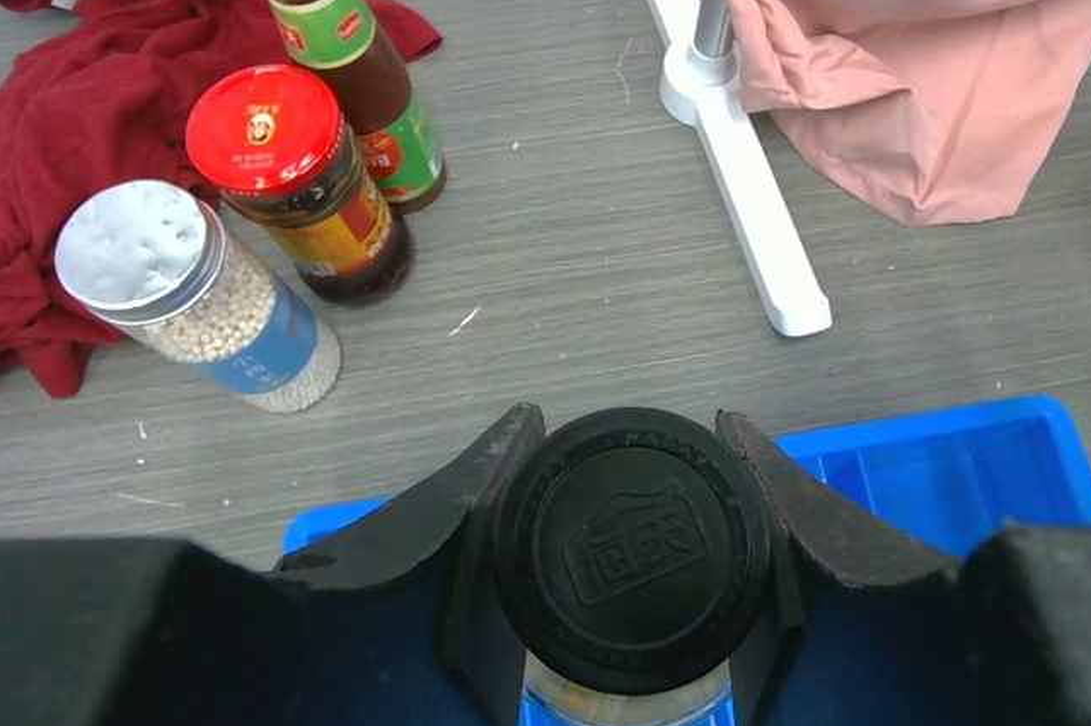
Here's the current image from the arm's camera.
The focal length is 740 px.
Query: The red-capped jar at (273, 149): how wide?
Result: roughly 5.6 cm
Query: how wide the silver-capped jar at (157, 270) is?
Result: roughly 5.9 cm
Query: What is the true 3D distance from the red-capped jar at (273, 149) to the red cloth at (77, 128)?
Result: roughly 17.7 cm
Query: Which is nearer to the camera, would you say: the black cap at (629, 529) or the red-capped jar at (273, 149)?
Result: the black cap
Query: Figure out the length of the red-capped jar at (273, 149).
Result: roughly 13.5 cm
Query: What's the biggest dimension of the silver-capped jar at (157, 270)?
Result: roughly 15.0 cm
